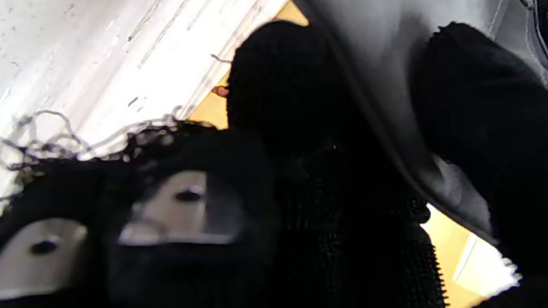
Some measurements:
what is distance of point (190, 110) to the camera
56.5cm

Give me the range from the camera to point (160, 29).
30.6cm

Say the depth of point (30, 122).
23.9cm

